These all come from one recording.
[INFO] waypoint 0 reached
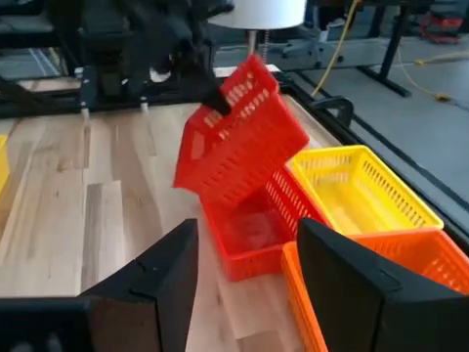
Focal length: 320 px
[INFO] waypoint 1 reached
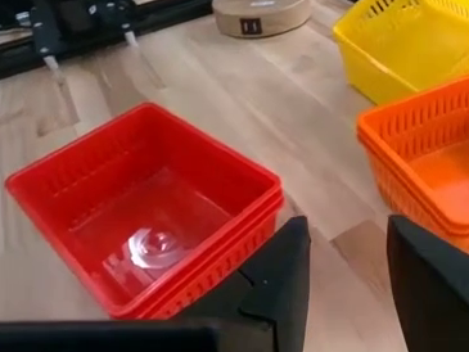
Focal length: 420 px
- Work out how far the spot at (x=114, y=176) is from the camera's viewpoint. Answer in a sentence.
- The spot at (x=114, y=176) sits about 34.2 centimetres away.
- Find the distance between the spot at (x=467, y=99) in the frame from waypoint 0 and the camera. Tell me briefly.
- Roughly 312.7 centimetres.
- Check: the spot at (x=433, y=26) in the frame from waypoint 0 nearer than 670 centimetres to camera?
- yes
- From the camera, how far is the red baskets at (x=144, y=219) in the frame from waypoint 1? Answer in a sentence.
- It's roughly 33.8 centimetres from the lens.
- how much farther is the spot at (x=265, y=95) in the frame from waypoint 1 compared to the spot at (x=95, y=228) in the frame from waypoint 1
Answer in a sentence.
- My estimate is 11.5 centimetres.
